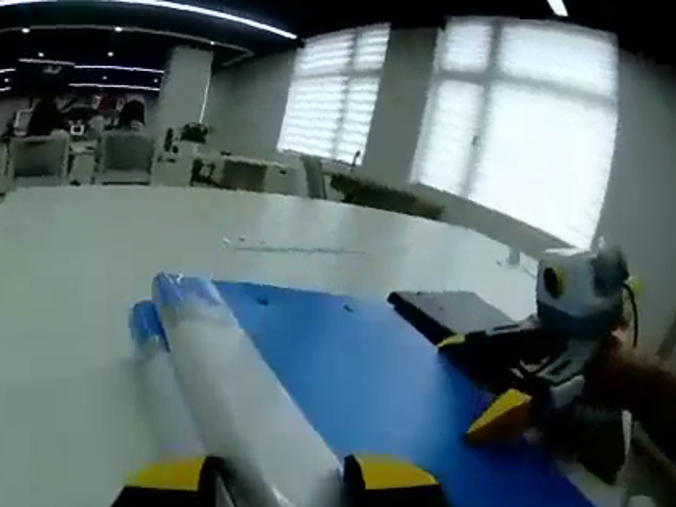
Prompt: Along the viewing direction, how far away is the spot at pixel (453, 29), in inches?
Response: 102.4 inches

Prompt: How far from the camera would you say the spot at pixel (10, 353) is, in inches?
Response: 6.1 inches

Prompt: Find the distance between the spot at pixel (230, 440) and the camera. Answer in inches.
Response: 4.2 inches

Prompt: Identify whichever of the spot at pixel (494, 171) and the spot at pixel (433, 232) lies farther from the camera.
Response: The spot at pixel (494, 171)

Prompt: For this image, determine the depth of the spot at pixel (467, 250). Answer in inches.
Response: 44.5 inches

